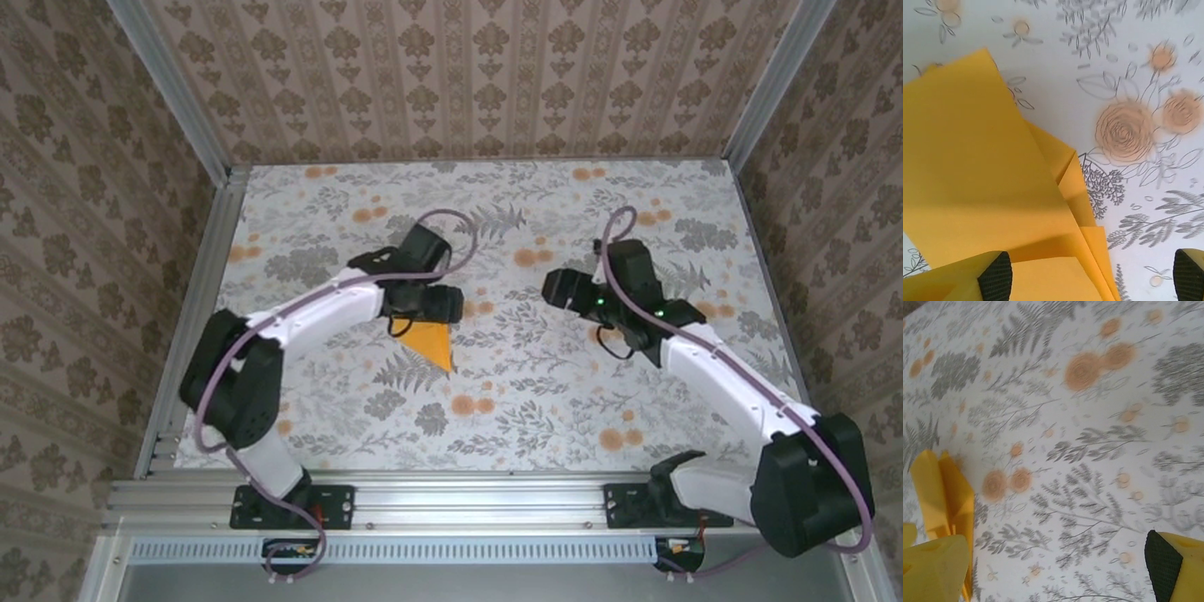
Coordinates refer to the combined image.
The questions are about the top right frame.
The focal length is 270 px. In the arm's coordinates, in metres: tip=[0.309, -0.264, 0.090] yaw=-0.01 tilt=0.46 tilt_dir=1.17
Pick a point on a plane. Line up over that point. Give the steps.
Plane: at (989, 205)
Going straight down, the gripper lands at: (1074, 226)
Error right in the picture ≈ -0.043 m
Error up in the picture ≈ 0.013 m
Picture right, in the arm's axes = (cos(yaw), sin(yaw)) = (cos(-0.01), sin(-0.01)) = (1.000, -0.010)
Picture up, in the arm's axes = (-sin(yaw), cos(yaw)) = (0.010, 1.000)
Move = error right × picture right + error up × picture up = -0.043 × (1.000, -0.010) + 0.013 × (0.010, 1.000) = (-0.043, 0.013) m
New position = tip + move = (0.309, -0.264) + (-0.043, 0.013) = (0.266, -0.251) m
Length of the move = √((-0.043)² + 0.013²) = 0.045 m
Lined up before the move (within 0.02 m)? 0.045 ≥ 0.02, so no
